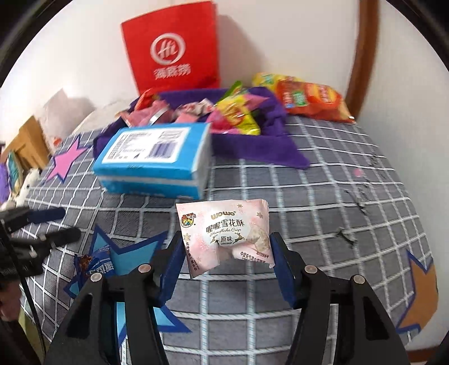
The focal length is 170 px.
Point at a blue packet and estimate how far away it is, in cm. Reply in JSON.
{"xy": [98, 261], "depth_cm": 13.9}
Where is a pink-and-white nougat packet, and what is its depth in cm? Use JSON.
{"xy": [224, 236], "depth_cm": 9.7}
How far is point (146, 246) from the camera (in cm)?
17.2
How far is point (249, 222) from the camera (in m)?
0.10
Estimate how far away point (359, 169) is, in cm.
23.7
